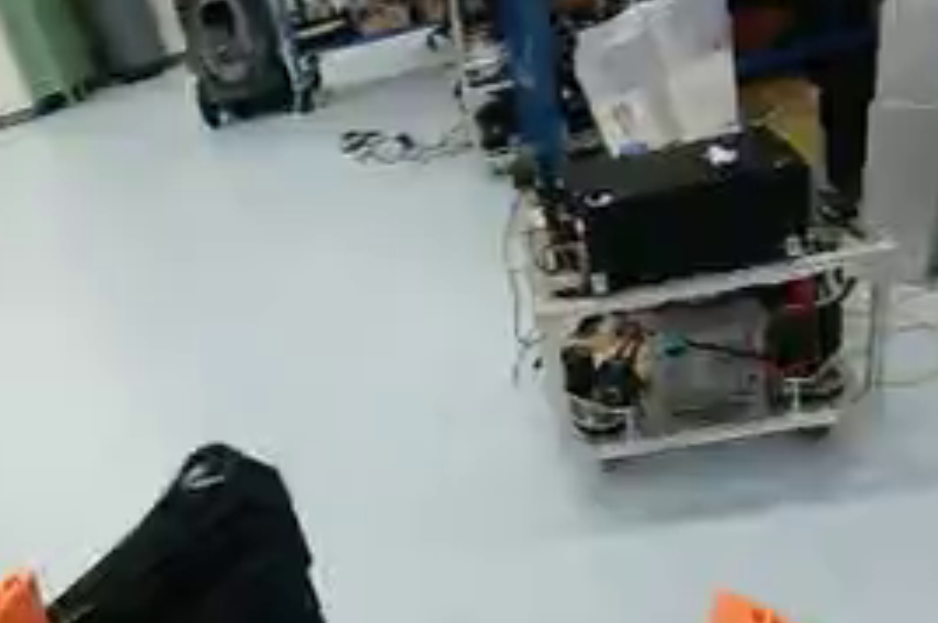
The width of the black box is nineteen centimetres.
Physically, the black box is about thirty-four centimetres in length.
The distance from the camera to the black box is one hundred nineteen centimetres.
